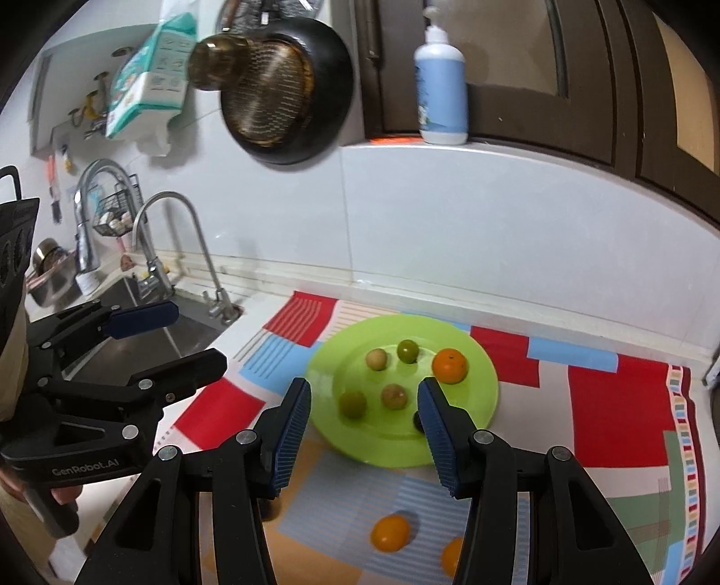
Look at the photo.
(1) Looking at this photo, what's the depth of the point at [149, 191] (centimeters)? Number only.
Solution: 52.0
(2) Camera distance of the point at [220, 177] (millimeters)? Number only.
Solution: 409
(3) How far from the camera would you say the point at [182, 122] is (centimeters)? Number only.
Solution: 36.0
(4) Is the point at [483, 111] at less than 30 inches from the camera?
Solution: yes
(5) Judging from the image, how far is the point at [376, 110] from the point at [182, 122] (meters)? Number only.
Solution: 0.382
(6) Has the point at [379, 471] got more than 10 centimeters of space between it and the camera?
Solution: yes
